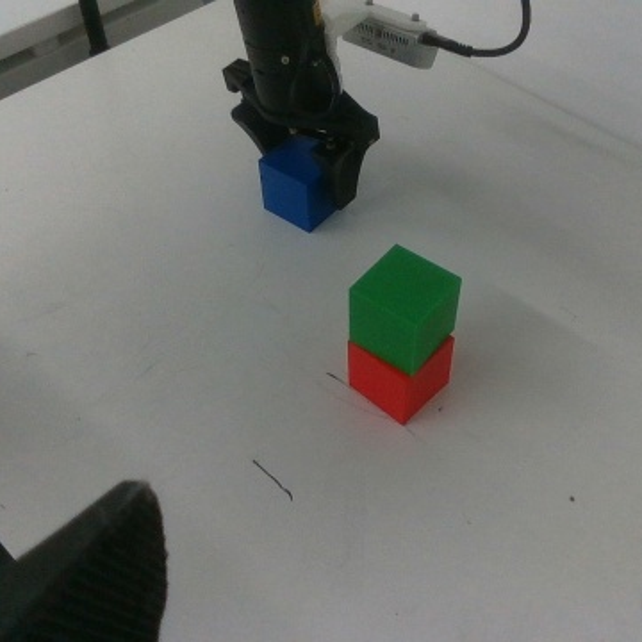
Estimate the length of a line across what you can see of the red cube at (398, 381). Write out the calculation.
Actual size ≈ 6.9 cm
Edges: (349, 384), (449, 378)
Apparent size = √((449 − 349)² + (384 − 378)²) = 100 px
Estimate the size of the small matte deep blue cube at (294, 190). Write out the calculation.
Actual size ≈ 7.1 cm
Edges: (282, 145), (306, 231)
Apparent size = √((306 − 282)² + (231 − 145)²) = 89 px
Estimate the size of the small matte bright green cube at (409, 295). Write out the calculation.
Actual size ≈ 6.8 cm
Edges: (376, 353), (429, 261)
Apparent size = √((429 − 376)² + (353 − 261)²) = 106 px
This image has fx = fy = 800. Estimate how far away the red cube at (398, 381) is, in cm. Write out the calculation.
Depth = focal length × actual size / apparent size = 800 × 6.9 / 100 = 55.2 cm
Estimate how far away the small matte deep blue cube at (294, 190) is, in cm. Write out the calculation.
Depth = focal length × actual size / apparent size = 800 × 7.1 / 89 = 63.8 cm
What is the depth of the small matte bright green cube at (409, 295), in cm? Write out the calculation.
Depth = focal length × actual size / apparent size = 800 × 6.8 / 106 = 51.3 cm
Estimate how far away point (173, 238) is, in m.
0.66
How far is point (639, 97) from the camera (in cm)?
72.3
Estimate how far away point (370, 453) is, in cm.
52.7
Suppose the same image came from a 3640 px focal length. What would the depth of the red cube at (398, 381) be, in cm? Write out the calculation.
Depth = focal length × actual size / apparent size = 3640 × 6.9 / 100 = 251.2 cm
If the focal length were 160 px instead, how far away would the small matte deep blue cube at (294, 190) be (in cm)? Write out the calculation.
Depth = focal length × actual size / apparent size = 160 × 7.1 / 89 = 12.8 cm
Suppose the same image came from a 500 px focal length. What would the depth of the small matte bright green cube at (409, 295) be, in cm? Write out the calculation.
Depth = focal length × actual size / apparent size = 500 × 6.8 / 106 = 32.1 cm
